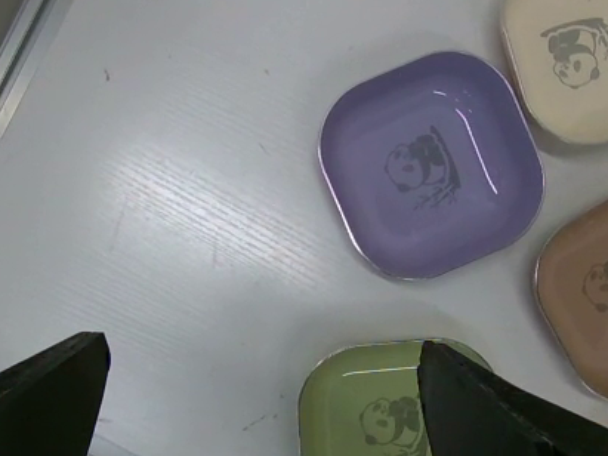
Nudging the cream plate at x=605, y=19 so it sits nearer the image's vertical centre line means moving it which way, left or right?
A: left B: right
A
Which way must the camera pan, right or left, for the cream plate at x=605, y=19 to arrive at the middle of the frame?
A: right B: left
A
